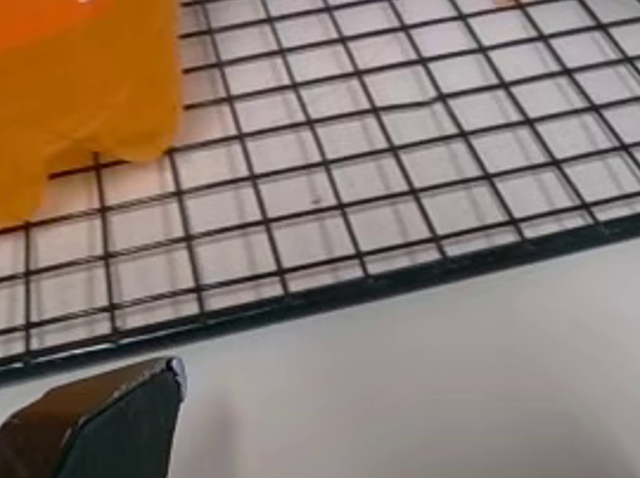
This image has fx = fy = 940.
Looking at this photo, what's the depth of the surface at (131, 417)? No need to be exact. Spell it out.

nine centimetres

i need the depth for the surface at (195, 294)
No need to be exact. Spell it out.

sixteen centimetres

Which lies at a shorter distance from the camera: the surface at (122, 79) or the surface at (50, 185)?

the surface at (122, 79)

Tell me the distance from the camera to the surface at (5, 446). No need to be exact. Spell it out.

eight centimetres

